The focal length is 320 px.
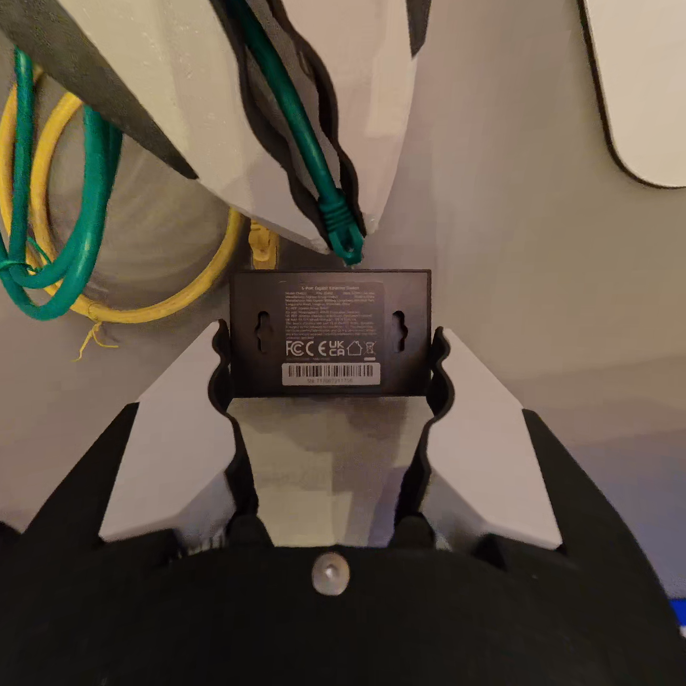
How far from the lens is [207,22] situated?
69 mm

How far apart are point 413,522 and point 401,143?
0.105 m

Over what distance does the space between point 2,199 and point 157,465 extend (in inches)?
7.54

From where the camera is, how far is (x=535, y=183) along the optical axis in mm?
152

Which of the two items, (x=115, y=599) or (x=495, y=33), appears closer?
(x=115, y=599)

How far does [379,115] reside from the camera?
91 millimetres

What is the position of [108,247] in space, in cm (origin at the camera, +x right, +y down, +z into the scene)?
(-12.6, -5.0, 16.7)

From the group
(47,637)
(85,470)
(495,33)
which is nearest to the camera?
(47,637)

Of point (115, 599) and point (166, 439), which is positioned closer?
point (115, 599)

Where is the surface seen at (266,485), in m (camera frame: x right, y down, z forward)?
(-0.045, 0.083, 0.178)

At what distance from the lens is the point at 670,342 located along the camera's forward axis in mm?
156

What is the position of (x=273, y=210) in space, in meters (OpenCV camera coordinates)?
(-0.023, -0.043, 0.106)

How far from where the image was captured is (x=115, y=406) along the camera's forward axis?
17.8 cm

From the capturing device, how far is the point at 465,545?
0.211ft

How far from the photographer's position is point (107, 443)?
72 mm

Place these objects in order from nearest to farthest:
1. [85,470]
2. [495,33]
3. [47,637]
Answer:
[47,637], [85,470], [495,33]

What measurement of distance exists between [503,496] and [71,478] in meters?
0.091

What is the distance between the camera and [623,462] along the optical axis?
16.3cm

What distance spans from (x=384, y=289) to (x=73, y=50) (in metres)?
0.107

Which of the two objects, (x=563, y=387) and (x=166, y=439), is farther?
(x=563, y=387)

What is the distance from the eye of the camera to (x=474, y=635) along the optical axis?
0.141 feet

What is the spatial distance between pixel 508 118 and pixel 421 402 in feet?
0.443

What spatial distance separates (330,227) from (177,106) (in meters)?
0.056
